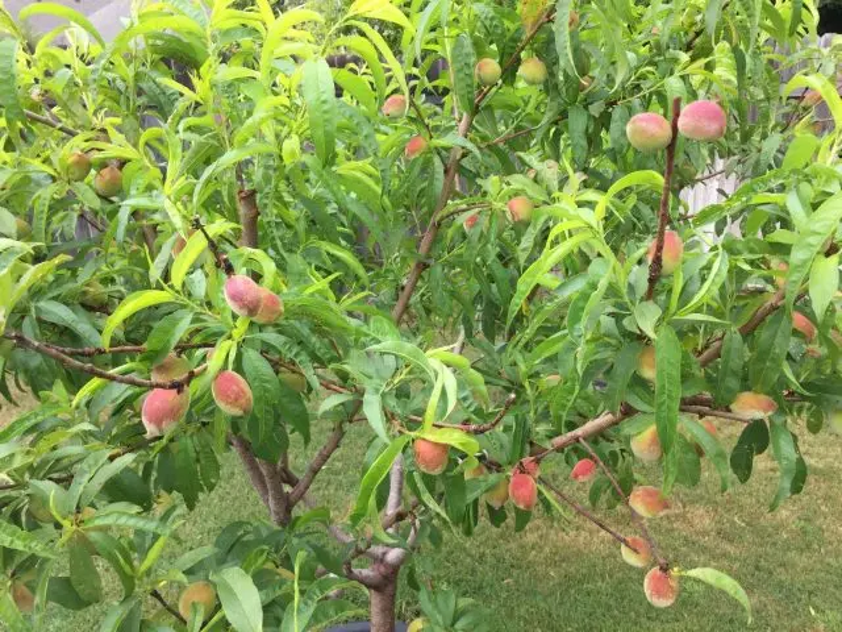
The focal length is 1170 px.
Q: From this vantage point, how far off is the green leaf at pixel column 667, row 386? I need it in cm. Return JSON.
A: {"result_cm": 107}
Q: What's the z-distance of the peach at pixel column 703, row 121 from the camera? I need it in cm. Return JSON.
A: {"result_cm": 116}
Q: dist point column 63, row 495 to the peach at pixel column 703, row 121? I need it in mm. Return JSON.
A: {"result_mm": 757}
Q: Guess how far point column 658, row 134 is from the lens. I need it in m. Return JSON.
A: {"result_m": 1.18}
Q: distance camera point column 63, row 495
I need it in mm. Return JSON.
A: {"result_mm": 1218}
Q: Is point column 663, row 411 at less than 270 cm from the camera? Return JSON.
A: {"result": true}
